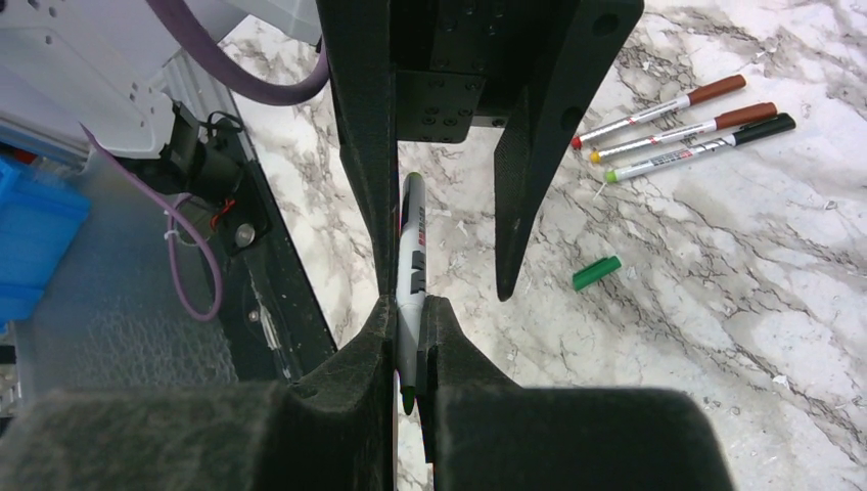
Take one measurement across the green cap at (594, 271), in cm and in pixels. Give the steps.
True size ≈ 4.0 cm
Endpoints: (574, 283), (618, 259)
Size in the image = √((618 − 574)² + (283 − 259)²) = 50 px
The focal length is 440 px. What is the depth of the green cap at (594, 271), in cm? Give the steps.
Distance from the camera = focal length × true size ÷ size in the image = 440 × 4.0 ÷ 50 = 35.2 cm
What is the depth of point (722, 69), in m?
0.37
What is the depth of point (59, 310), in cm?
65.1
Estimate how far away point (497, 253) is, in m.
0.19
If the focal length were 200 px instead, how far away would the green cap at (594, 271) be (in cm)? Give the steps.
Distance from the camera = focal length × true size ÷ size in the image = 200 × 4.0 ÷ 50 = 16.0 cm
